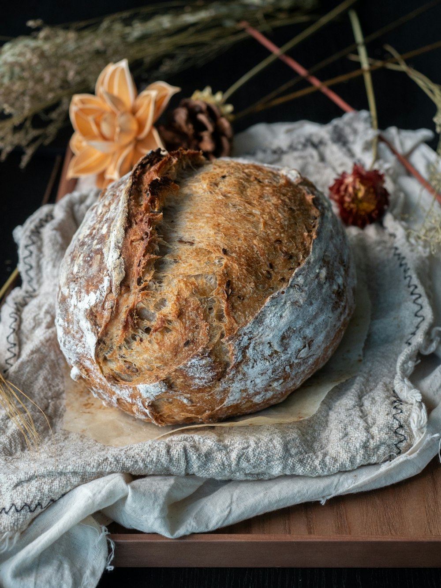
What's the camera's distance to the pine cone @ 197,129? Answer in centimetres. roughly 85.3 cm
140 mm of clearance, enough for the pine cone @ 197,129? yes
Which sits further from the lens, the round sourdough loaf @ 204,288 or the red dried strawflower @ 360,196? the red dried strawflower
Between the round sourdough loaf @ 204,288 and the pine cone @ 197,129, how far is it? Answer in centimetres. roughly 25.1 cm
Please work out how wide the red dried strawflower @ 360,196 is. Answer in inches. roughly 1.8 in
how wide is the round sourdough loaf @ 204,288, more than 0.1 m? yes
